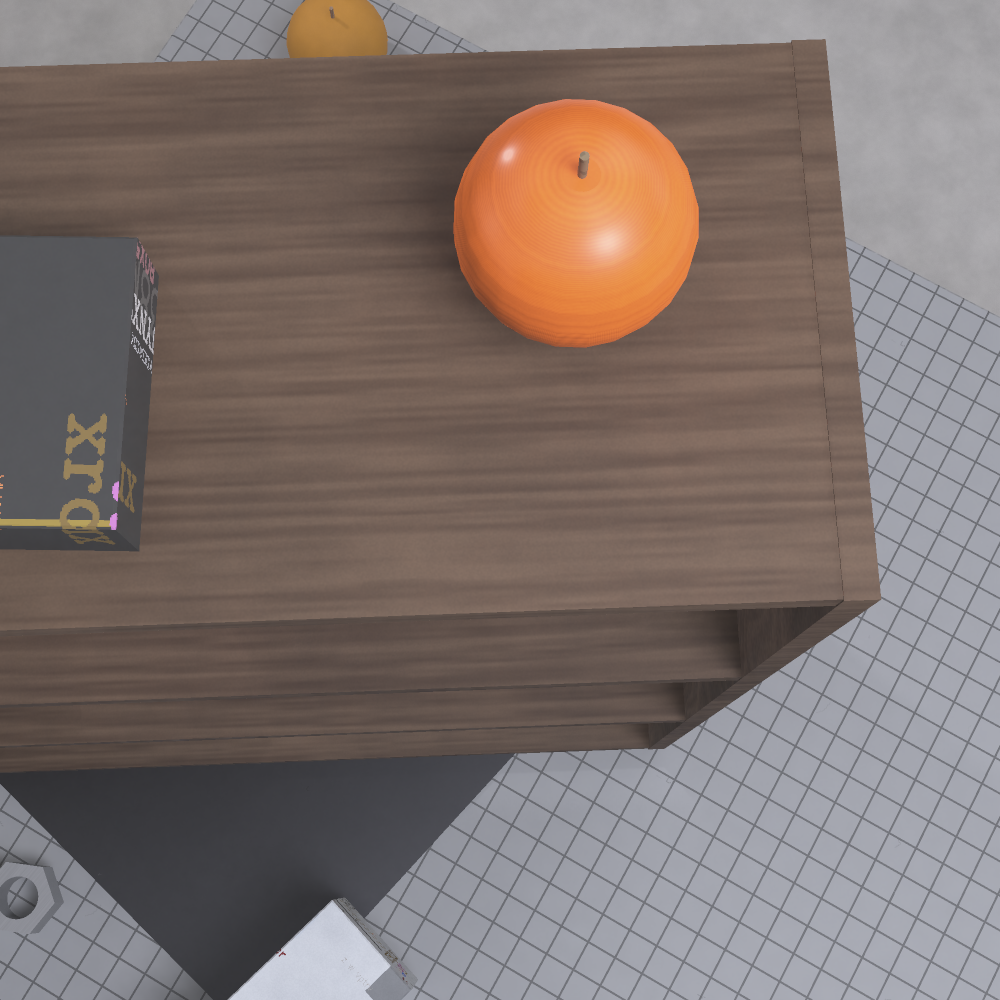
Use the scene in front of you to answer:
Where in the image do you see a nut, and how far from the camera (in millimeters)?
[45, 897], 888 millimeters

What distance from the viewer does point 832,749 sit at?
0.932 meters

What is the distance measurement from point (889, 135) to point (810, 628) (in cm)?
155.8

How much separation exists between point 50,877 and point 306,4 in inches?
22.58

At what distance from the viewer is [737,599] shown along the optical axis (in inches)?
16.41

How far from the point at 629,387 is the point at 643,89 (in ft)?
0.308

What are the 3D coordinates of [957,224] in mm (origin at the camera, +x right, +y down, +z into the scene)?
(563, -339, 1861)

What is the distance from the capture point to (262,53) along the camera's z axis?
3.419ft

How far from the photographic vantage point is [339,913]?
2.722ft

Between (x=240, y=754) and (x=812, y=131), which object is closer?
(x=812, y=131)

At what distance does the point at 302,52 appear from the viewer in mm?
987

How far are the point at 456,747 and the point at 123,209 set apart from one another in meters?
0.539

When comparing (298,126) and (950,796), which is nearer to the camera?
(298,126)

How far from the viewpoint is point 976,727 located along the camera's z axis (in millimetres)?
936

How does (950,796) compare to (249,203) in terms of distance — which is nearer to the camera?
(249,203)

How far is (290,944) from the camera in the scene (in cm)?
82.6

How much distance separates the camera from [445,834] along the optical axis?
3.012ft

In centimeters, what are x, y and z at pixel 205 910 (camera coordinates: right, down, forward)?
(-17.6, 24.6, 90.5)
